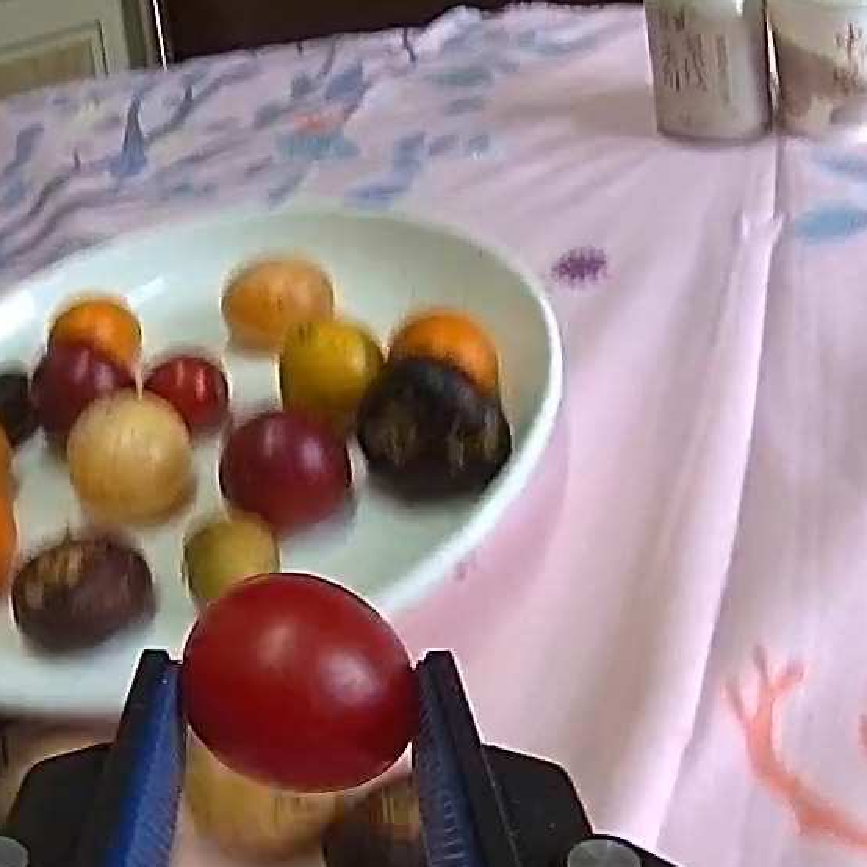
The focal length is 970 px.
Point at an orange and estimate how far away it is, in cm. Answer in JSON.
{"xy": [437, 335], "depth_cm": 29.6}
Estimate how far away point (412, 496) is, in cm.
28.5
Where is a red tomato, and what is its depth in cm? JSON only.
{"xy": [298, 687], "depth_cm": 11.2}
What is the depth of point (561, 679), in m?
0.233
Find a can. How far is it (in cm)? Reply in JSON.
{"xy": [698, 2], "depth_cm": 41.0}
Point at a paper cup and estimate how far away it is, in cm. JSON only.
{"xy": [828, 10], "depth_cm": 37.5}
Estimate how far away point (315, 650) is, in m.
0.114
